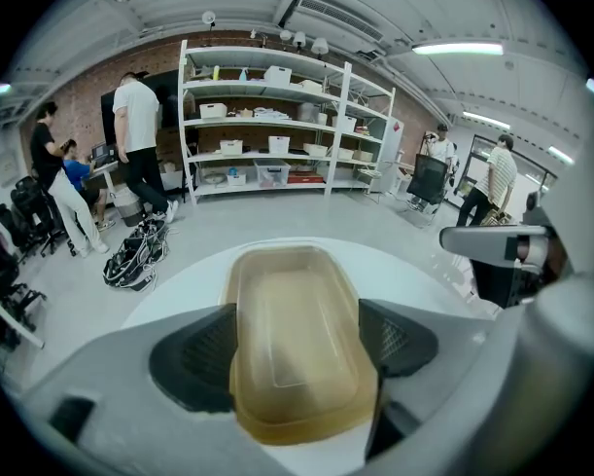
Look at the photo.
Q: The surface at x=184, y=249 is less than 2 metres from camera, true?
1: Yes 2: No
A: 1
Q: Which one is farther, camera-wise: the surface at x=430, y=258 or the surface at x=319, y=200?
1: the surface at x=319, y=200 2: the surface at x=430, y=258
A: 1
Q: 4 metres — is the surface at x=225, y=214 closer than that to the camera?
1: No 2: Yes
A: 2
